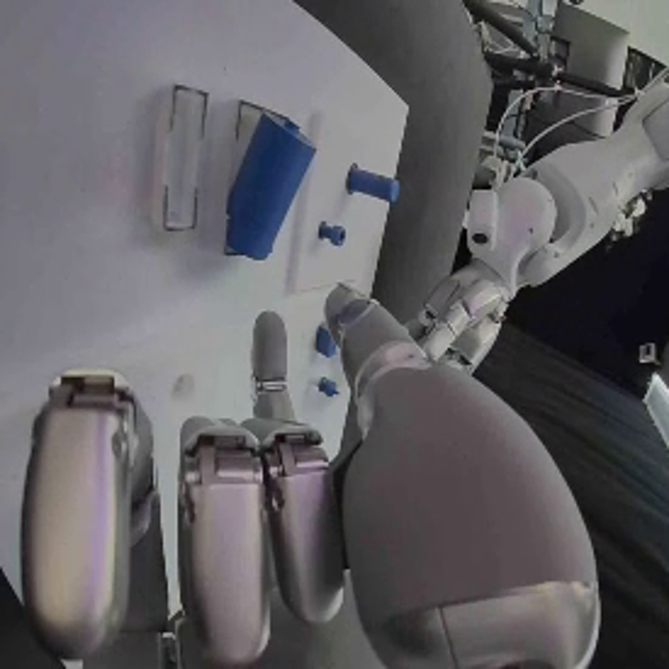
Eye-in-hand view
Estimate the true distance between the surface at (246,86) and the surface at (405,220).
~11 inches.

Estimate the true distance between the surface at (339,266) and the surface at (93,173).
~9 inches.

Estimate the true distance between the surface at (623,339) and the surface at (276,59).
~99 inches.

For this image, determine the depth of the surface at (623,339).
~67 inches.

